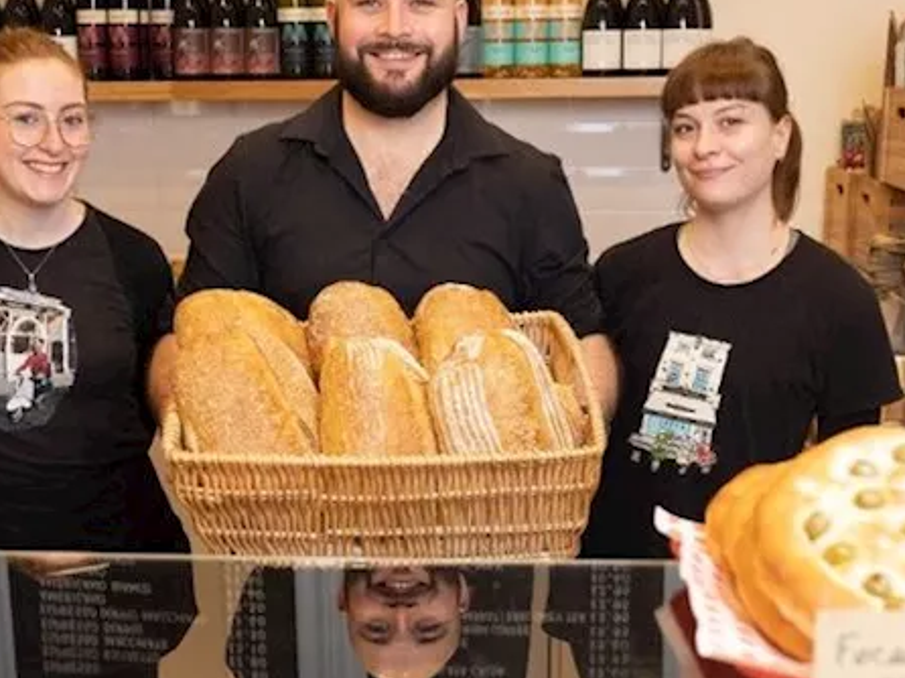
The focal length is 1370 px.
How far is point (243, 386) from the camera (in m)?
1.465
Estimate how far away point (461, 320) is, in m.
1.687
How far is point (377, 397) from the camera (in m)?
1.455
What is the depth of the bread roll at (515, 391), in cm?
142.6
